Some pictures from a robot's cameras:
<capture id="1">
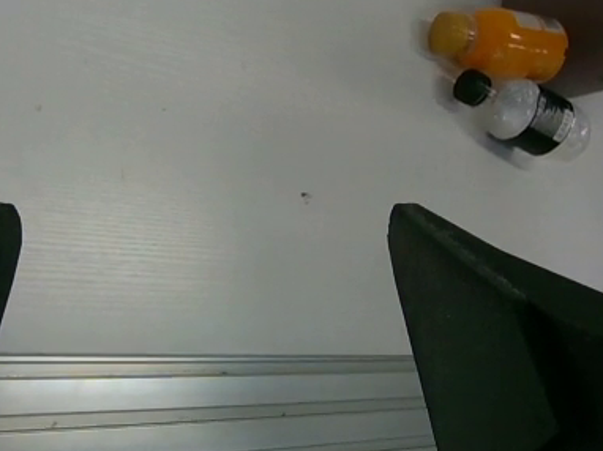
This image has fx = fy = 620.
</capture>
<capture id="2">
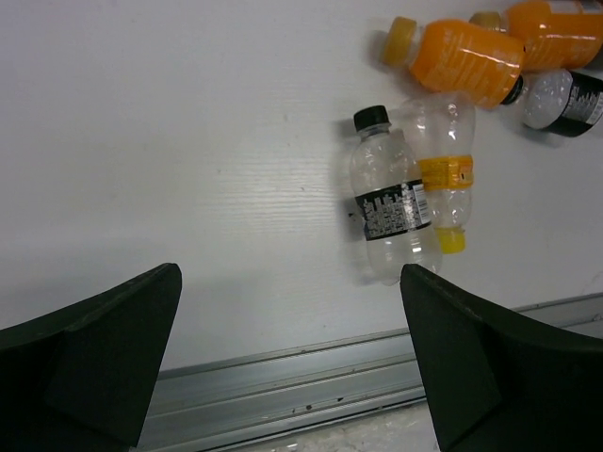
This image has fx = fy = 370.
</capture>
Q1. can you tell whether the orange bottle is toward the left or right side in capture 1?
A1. right

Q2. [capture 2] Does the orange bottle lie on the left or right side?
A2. right

